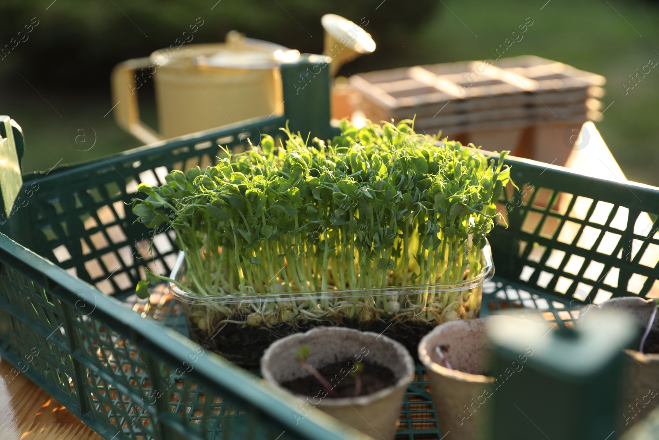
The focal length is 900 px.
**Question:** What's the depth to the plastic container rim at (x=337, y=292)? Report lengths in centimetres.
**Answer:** 51.4 centimetres from the camera.

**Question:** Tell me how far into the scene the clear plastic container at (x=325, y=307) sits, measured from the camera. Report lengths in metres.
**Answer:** Somewhere near 0.521 metres.

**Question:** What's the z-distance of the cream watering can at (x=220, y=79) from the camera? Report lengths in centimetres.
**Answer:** 80.9 centimetres.

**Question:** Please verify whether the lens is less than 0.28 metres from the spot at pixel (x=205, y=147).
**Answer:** No.

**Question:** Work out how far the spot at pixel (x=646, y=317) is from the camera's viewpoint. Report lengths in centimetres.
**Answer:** 48.5 centimetres or so.

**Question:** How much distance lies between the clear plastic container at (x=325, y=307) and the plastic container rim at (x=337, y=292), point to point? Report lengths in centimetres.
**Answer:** It's about 1.3 centimetres.

